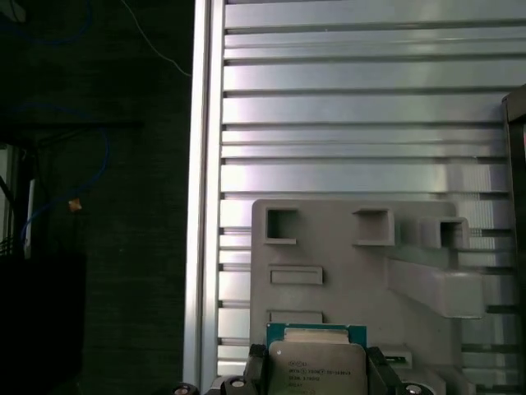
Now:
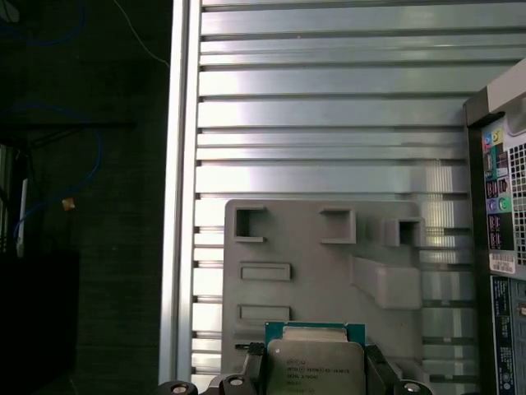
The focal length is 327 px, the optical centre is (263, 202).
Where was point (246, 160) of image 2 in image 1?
[273, 158]
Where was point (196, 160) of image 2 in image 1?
[221, 158]
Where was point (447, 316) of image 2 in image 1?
[487, 322]
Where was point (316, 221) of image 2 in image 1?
[349, 222]
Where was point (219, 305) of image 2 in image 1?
[247, 311]
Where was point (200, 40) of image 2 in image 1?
[224, 33]
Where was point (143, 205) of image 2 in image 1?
[150, 206]
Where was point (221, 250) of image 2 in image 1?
[248, 252]
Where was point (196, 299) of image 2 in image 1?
[222, 304]
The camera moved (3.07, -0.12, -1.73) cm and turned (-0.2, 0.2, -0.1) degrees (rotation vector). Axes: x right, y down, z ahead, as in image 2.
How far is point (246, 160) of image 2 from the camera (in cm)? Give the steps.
In image 1: (273, 158)
Lens distortion: small
Without the rotation = (273, 158) rotated by (0.2, -0.2, 0.1) degrees = (272, 157)
Parallax in x = 272 − 246 = 26 px
Pixels from centre = 272 − 263 = 9 px
Depth = (focal length × move right − pixels from centre × move ahead) ÷ parallax = (327 × 3.07 − 9 × (-1.73)) ÷ 26 = (1003.89 − (-15.57)) ÷ 26 = 1019.46 ÷ 26 = 39.2 cm
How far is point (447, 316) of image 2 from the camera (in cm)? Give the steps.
In image 1: (487, 322)
Lens distortion: small
Without the rotation = (487, 322) rotated by (0.2, -0.2, 0.1) degrees = (485, 321)
Parallax in x = 485 − 447 = 38 px
Pixels from centre = 485 − 263 = 222 px
Depth = (focal length × move right − pixels from centre × move ahead) ÷ parallax = (327 × 3.07 − 222 × (-1.73)) ÷ 38 = (1003.89 − (-384.06)) ÷ 38 = 1387.95 ÷ 38 = 36.5 cm
